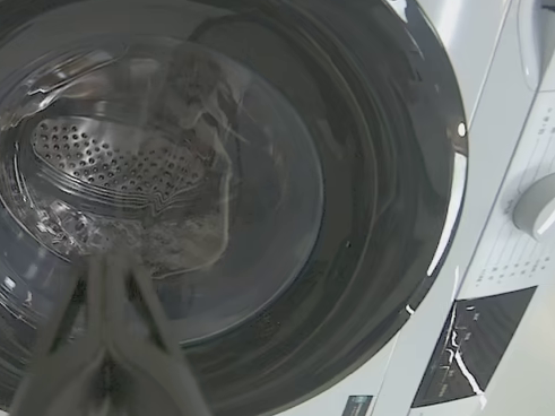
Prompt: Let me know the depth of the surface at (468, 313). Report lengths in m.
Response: About 0.630 m.

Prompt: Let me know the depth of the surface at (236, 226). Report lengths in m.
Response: About 0.506 m.

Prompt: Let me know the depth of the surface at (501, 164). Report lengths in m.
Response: About 0.536 m.

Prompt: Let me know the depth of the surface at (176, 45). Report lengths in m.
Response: About 0.405 m.

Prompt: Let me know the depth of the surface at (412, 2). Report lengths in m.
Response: About 0.411 m.

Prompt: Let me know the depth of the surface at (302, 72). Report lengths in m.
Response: About 0.412 m.

